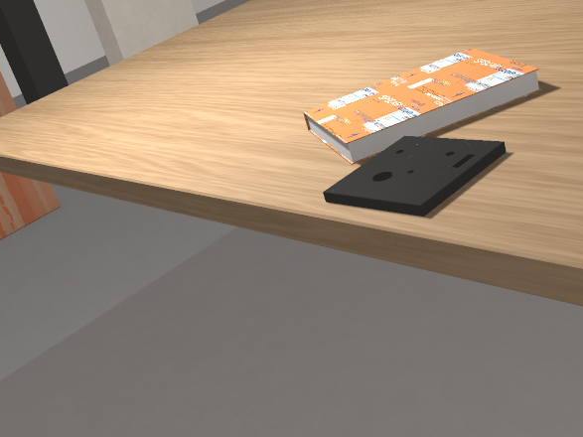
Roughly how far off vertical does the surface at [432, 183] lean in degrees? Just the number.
90
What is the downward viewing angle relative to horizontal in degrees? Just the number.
24
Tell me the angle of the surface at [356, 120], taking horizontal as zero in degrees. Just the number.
0
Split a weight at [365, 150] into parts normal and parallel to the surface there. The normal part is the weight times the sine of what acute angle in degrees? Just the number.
1
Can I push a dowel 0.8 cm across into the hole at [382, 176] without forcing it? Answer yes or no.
yes
